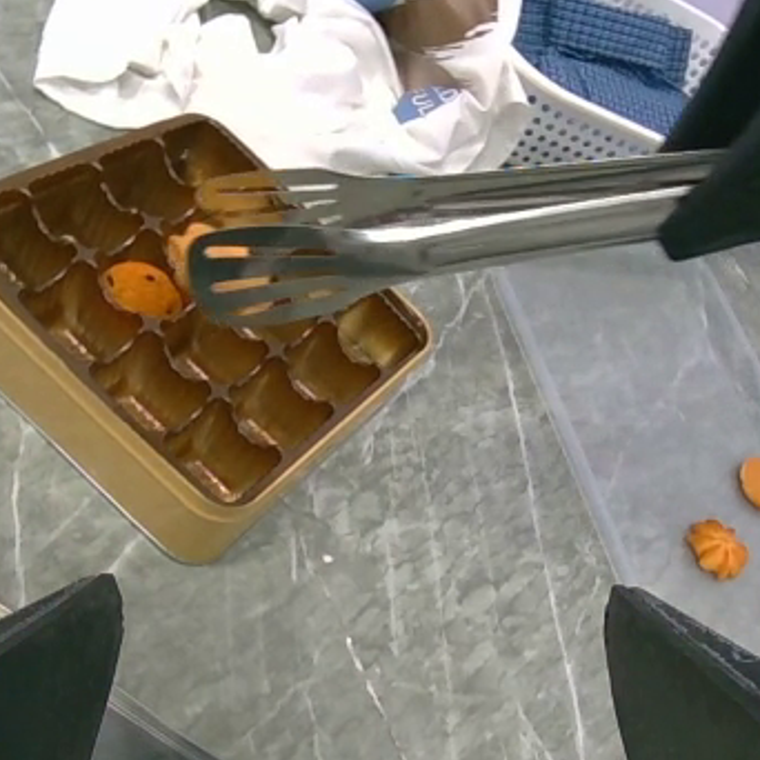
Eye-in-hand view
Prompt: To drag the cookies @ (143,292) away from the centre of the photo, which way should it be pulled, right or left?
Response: left

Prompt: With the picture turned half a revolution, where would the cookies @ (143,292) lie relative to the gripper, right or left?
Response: right

